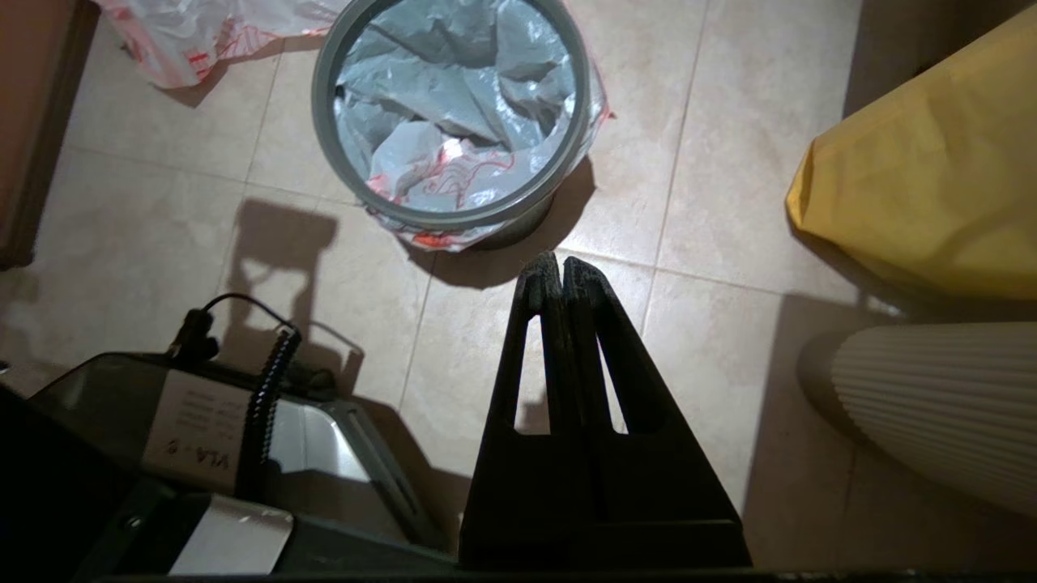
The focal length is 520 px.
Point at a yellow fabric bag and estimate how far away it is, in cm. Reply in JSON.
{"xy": [912, 191], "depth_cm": 52.8}
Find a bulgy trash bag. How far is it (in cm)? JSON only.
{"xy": [455, 90], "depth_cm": 60.8}
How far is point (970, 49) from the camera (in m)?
0.458
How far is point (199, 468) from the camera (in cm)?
48.2
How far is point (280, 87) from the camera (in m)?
0.779
